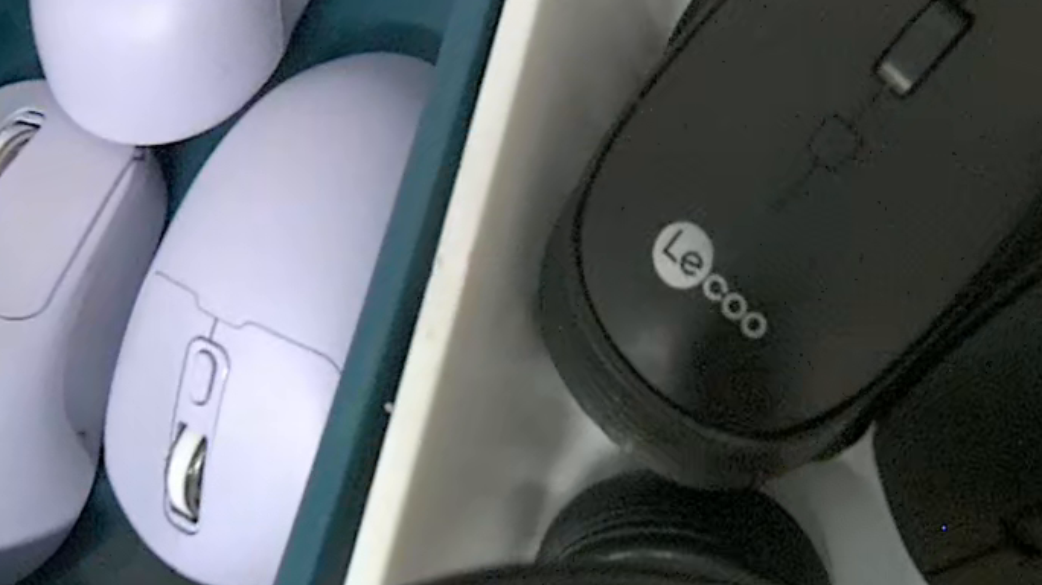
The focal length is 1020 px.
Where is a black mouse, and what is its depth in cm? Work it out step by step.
Location: (844, 134)
Edges: (654, 75), (971, 286)
Size in the image = √((971 − 654)² + (286 − 75)²) = 381 px
Real size ≈ 5.5 cm
Distance = focal length × real size / size in the image = 1020 × 5.5 / 381 = 14.7 cm
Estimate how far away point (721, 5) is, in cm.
15.9
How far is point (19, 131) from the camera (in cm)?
22.9
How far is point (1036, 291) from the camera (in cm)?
14.4
